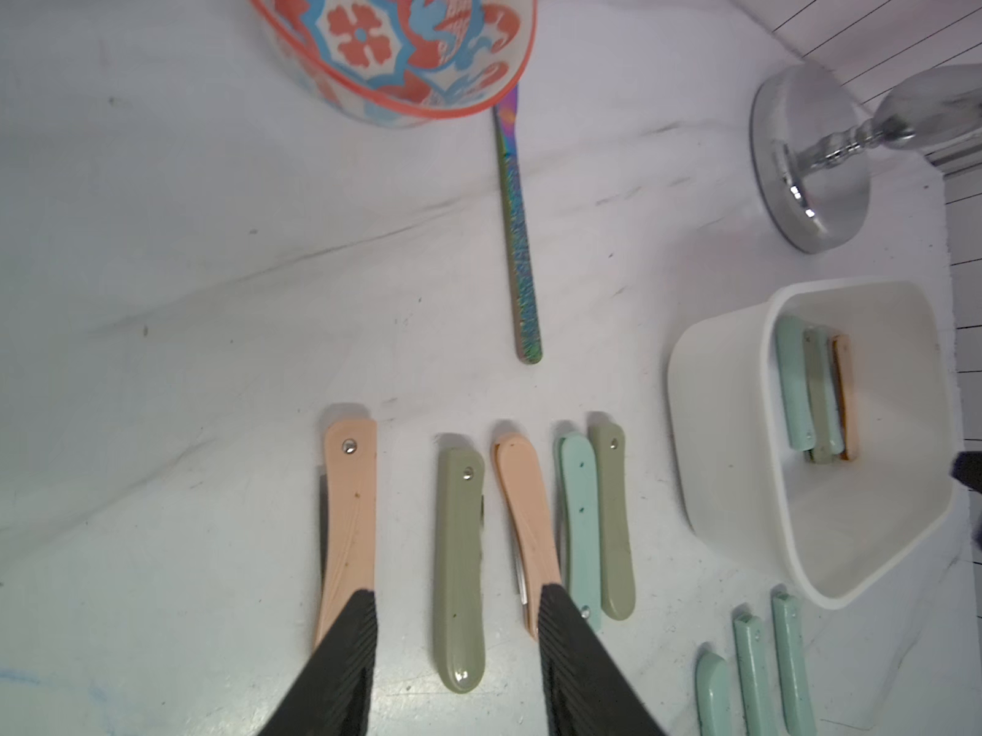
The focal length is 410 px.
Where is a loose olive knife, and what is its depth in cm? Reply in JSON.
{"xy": [460, 510], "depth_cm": 18.6}
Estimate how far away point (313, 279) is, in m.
0.172
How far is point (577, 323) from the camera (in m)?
0.237
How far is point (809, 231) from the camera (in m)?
0.338
